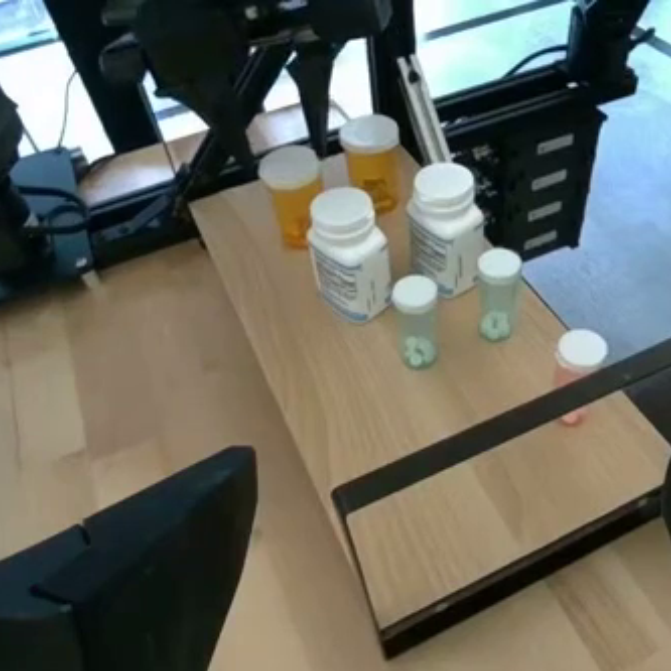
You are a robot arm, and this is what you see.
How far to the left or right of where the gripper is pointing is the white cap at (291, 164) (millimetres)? left: 92 millimetres
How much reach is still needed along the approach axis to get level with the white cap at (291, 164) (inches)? approx. 15.6 inches
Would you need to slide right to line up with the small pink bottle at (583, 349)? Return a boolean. true
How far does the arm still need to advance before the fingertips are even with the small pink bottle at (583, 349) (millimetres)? approx. 238 millimetres
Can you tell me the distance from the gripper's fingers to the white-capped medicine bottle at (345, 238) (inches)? approx. 12.4 inches
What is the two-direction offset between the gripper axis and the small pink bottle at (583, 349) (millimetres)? right: 86 millimetres, down: 54 millimetres
